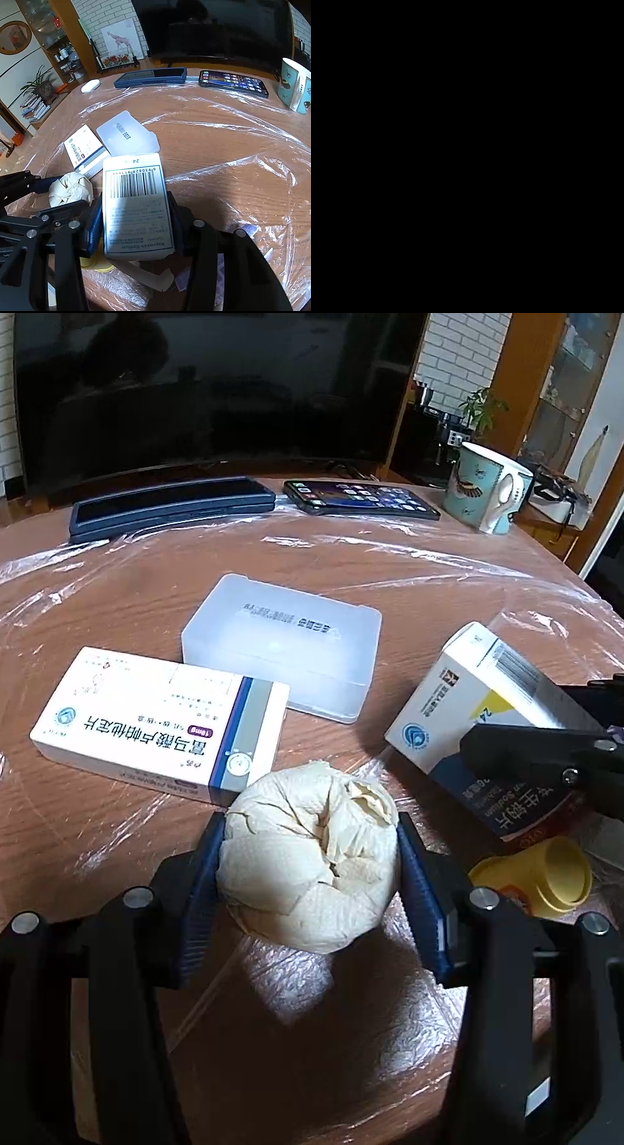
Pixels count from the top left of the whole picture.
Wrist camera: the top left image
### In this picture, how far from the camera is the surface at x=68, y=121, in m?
Estimated at 0.279 meters.

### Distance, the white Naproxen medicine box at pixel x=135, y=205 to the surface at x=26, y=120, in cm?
roughly 181.6 centimeters

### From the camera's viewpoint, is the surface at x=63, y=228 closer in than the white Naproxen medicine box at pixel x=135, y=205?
Yes

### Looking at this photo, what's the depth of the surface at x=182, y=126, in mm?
About 195 millimeters from the camera.

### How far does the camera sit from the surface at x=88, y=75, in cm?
144.4 centimeters.

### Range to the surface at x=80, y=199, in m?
Maybe 0.126 meters.

